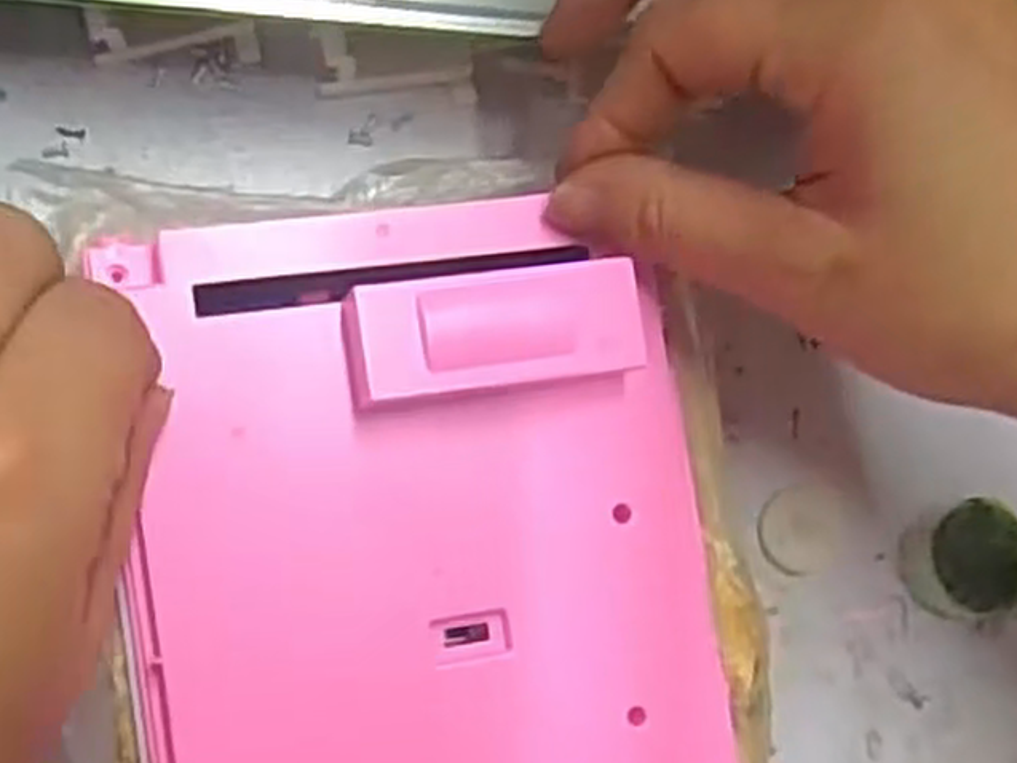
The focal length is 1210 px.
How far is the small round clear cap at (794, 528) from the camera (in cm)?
33.8
